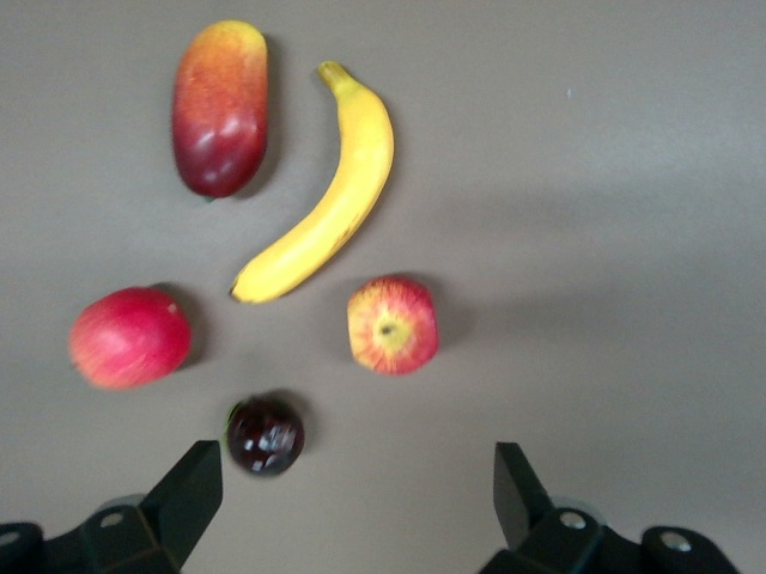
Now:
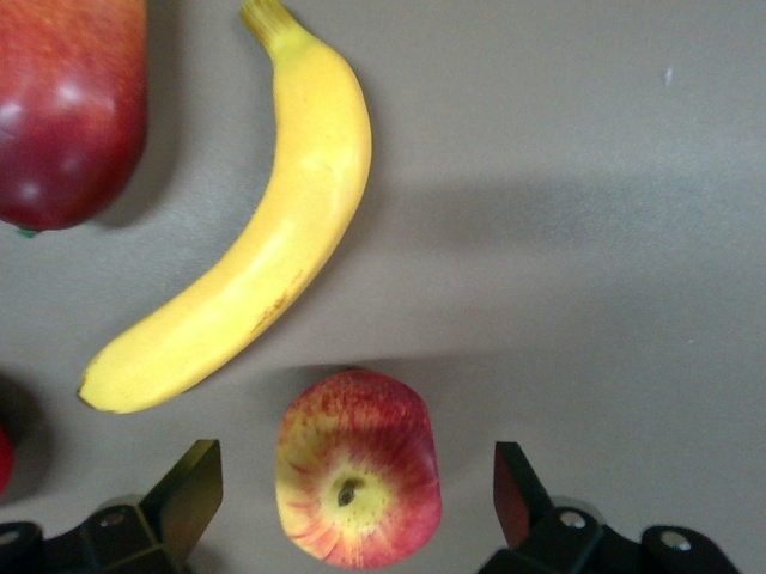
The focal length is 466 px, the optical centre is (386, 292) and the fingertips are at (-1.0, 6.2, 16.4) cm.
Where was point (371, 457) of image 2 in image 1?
[399, 308]
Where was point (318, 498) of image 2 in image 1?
[372, 330]
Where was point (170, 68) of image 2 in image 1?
[275, 104]
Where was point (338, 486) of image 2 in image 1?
[381, 326]
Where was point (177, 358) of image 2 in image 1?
[290, 266]
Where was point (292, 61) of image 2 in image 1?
[348, 99]
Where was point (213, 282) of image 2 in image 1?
[310, 222]
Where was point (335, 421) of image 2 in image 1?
[379, 290]
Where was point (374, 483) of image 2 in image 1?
[400, 324]
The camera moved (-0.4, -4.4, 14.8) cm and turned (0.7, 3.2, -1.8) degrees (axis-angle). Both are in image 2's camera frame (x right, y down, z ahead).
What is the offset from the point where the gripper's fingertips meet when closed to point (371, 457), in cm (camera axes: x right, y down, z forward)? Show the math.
In image 1: (399, 308)
Lens distortion: small
With the camera's turn undone = (399, 308) rotated by (-0.7, -3.2, 1.8) degrees = (372, 314)
Shift in y = 314 − 457 = -143 px
Pixels from centre = 314 − 292 = 22 px
Depth = (focal length × move down − pixels from centre × move ahead) ÷ shift = (466 × (-4.4) − 22 × 14.8) ÷ (-143) = (-2050.4 − 325.6) ÷ (-143) = -2376 ÷ (-143) = 16.6 cm
Right of the camera = (x − centre x) × depth ÷ focal length = (371 − 386) × 16.6 ÷ 466 = -0.5 cm
Down from the camera = (y − centre y) × depth ÷ focal length = (457 − 292) × 16.6 ÷ 466 = 5.9 cm
Offset = (right, down, depth) − fingertips = (-0.5, 5.9, 16.6) − (-1.0, 6.2, 16.4) = (0.5, -0.3, 0.2) cm
Between the fingers? yes
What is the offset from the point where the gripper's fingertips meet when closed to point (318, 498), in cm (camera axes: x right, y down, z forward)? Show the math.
In image 1: (372, 330)
Lens distortion: small
With the camera's turn undone = (372, 330) rotated by (-0.7, -3.2, 1.8) degrees = (345, 335)
Shift in y = 335 − 498 = -163 px
Pixels from centre = 335 − 292 = 43 px
Depth = (focal length × move down − pixels from centre × move ahead) ÷ shift = (466 × (-4.4) − 43 × 14.8) ÷ (-163) = (-2050.4 − 636.4) ÷ (-163) = -2686.8 ÷ (-163) = 16.5 cm
Right of the camera = (x − centre x) × depth ÷ focal length = (318 − 386) × 16.5 ÷ 466 = -2.4 cm
Down from the camera = (y − centre y) × depth ÷ focal length = (498 − 292) × 16.5 ÷ 466 = 7.3 cm
Offset = (right, down, depth) − fingertips = (-2.4, 7.3, 16.5) − (-1.0, 6.2, 16.4) = (-1.4, 1.1, 0.1) cm
Between the fingers? maybe
